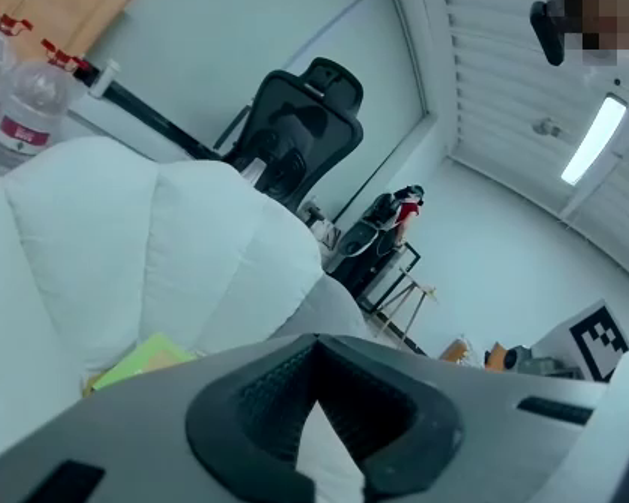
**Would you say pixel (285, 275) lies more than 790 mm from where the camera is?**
No.

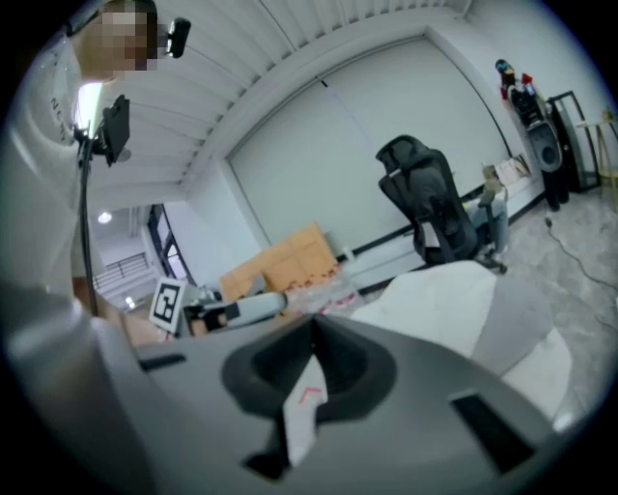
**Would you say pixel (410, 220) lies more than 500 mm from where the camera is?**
Yes.

